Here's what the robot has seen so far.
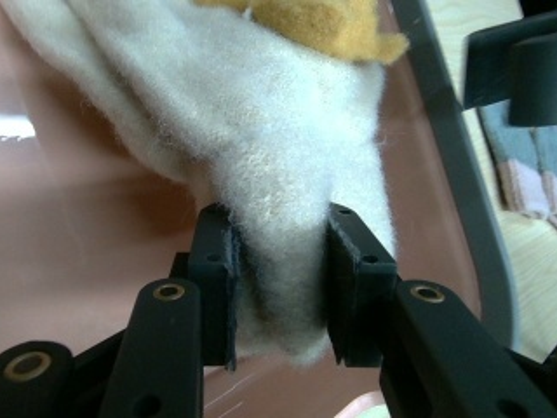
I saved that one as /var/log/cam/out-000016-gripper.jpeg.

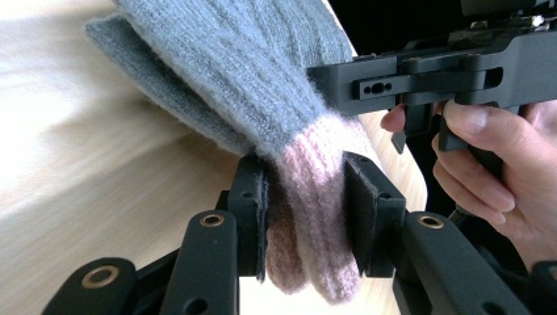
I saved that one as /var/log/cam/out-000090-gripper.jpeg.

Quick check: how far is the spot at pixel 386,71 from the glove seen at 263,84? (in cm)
6.6 cm.

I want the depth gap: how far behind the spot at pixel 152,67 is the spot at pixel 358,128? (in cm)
4.4 cm.

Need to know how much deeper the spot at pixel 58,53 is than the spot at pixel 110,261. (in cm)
5.3 cm.

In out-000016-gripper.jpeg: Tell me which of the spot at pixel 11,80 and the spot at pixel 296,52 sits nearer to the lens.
The spot at pixel 296,52.

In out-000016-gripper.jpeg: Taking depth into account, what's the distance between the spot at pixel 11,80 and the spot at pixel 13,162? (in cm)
3.2 cm.

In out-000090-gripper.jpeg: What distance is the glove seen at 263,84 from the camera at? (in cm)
8.9 cm.

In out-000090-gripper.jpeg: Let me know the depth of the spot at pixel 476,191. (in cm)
16.1 cm.

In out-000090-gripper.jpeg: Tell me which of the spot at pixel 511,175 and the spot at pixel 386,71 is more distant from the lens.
The spot at pixel 511,175.

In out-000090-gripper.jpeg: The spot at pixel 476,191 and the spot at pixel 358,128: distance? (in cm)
9.0 cm.

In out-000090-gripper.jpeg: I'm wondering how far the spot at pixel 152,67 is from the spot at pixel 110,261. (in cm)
5.6 cm.

